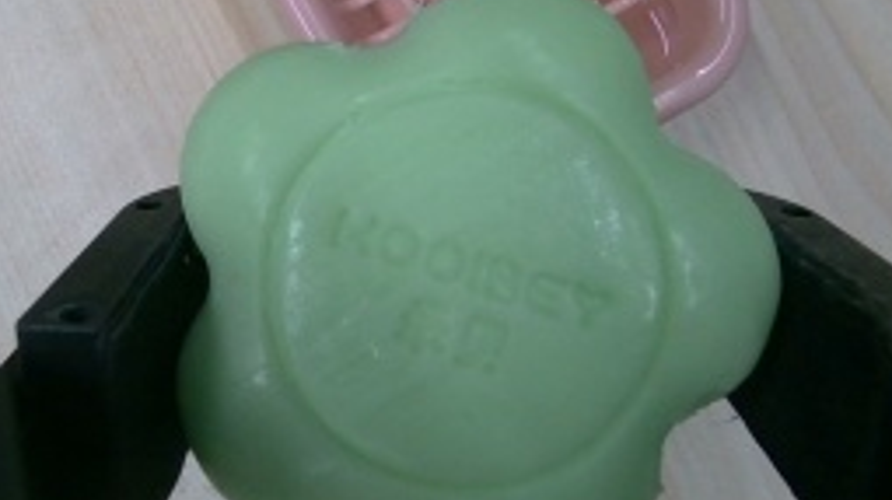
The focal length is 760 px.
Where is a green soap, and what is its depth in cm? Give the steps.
Location: (494, 277)
Edges: (213, 280), (779, 289)
Apparent size = sqrt((779 - 213)^2 + (289 - 280)^2) = 566 px
Actual size: about 5.7 cm
Distance = focal length * actual size / apparent size = 760 * 5.7 / 566 = 7.7 cm
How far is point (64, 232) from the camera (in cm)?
18.4
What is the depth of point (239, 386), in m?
0.074
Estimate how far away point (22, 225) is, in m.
0.185
